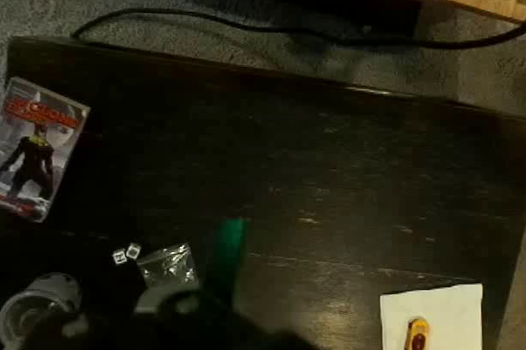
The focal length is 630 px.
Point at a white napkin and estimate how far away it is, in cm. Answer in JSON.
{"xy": [455, 330], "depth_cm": 102.4}
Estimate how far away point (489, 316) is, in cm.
102.6
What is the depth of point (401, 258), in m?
0.990
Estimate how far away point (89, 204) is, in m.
0.924
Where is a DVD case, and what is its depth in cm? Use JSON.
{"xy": [30, 150], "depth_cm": 90.0}
